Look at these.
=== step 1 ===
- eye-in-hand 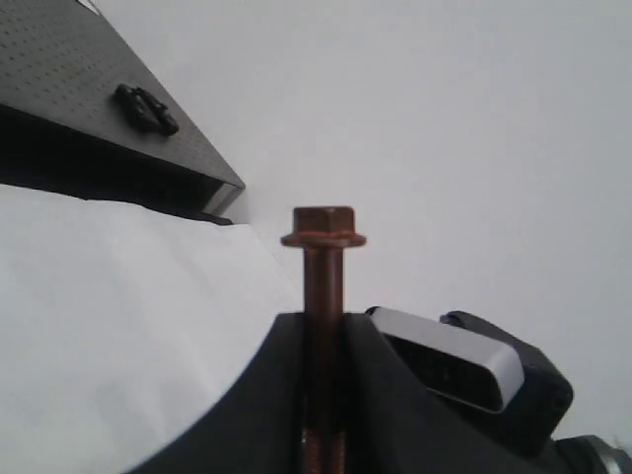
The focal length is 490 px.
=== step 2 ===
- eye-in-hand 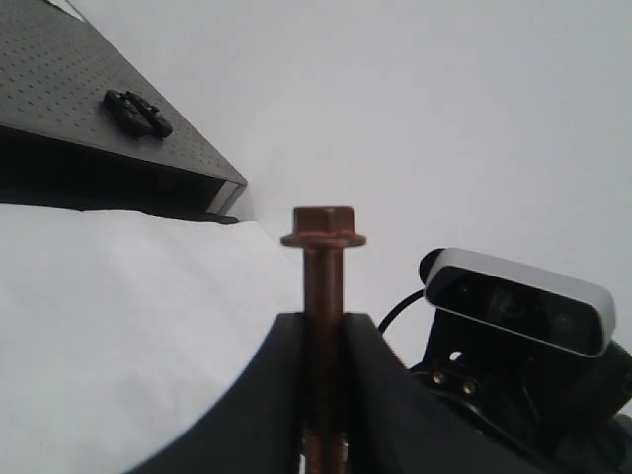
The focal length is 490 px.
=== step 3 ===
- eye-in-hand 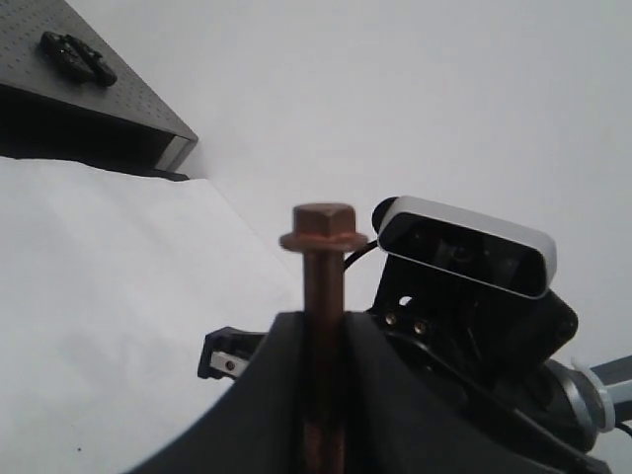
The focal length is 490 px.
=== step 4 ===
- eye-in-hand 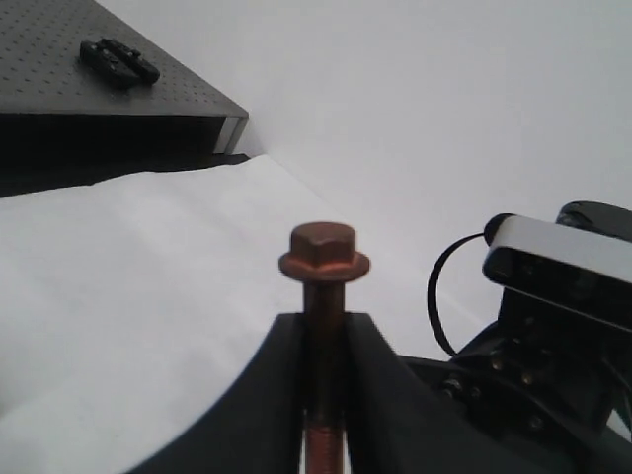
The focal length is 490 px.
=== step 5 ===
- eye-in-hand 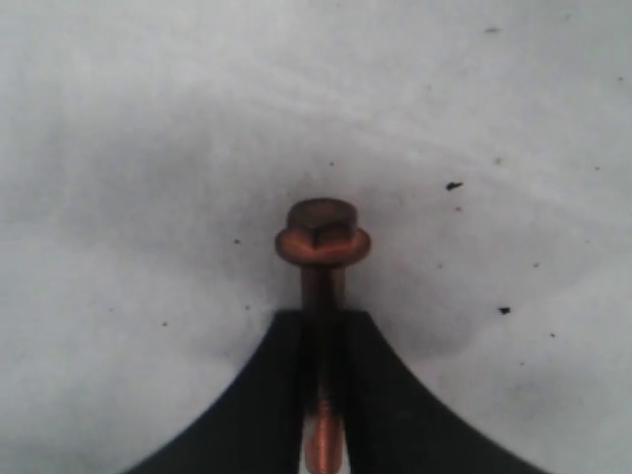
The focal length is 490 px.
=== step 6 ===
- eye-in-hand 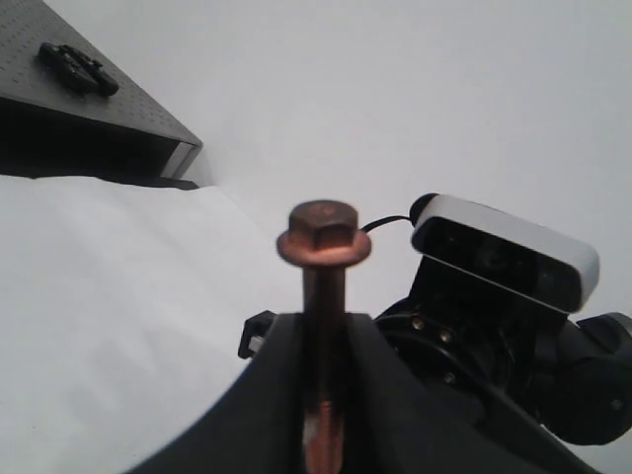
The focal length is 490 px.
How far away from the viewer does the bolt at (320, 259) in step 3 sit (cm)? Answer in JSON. {"answer_cm": 10.6}
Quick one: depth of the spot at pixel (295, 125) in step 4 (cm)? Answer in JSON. {"answer_cm": 82.0}
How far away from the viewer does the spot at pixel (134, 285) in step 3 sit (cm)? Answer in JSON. {"answer_cm": 50.4}
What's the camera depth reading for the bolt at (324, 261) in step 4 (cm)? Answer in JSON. {"answer_cm": 10.0}
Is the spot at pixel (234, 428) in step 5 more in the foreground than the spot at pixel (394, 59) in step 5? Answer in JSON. {"answer": true}
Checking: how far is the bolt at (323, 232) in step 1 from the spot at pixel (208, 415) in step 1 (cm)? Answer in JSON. {"answer_cm": 4.5}
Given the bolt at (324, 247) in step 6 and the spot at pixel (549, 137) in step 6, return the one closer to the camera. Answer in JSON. {"answer": "bolt at (324, 247) in step 6"}
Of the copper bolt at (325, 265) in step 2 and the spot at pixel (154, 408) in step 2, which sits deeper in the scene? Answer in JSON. {"answer": "spot at pixel (154, 408) in step 2"}
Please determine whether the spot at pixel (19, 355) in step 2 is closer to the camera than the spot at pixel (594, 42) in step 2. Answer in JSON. {"answer": true}
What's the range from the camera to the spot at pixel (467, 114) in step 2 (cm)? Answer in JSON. {"answer_cm": 72.6}
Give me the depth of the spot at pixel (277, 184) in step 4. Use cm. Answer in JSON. {"answer_cm": 80.7}
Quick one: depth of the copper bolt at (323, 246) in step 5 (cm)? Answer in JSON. {"answer_cm": 9.6}
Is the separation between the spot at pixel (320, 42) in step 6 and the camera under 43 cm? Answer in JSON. {"answer": false}
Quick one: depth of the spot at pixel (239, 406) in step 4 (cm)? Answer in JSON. {"answer_cm": 7.6}
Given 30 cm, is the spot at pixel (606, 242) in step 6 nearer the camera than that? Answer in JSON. {"answer": false}
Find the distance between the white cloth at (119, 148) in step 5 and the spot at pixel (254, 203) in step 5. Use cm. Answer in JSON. {"answer_cm": 3.0}
